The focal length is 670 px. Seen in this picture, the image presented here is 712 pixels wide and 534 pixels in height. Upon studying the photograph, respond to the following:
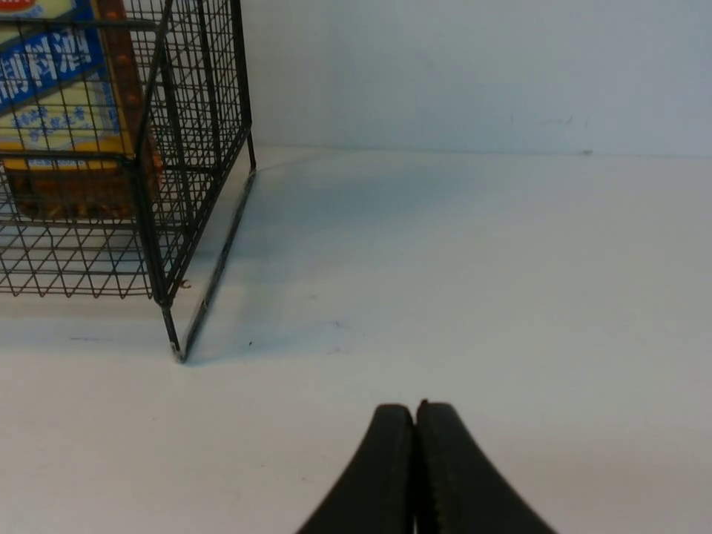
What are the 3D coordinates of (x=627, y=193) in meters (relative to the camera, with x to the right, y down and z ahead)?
(0.217, -0.058, 0.529)

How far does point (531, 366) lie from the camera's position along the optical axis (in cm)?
37.2

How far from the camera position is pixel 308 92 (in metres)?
0.579

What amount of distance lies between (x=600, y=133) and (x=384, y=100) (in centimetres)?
19.0

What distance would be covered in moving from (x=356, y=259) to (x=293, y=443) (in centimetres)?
16.2

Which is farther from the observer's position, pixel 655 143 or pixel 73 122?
pixel 655 143

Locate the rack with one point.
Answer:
[157,186]

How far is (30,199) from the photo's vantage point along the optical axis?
412 millimetres

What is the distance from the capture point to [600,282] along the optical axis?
0.433m

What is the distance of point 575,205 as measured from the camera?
516 mm

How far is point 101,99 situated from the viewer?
1.269 ft

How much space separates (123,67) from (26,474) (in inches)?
8.58

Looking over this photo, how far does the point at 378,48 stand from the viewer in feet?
1.809

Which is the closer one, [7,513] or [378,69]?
[7,513]

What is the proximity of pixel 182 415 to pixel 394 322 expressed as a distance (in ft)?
0.435

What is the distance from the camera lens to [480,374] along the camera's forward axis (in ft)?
1.203

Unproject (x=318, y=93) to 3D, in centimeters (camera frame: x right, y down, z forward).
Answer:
(-3.2, -14.8, 57.9)

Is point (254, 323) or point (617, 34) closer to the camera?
point (254, 323)
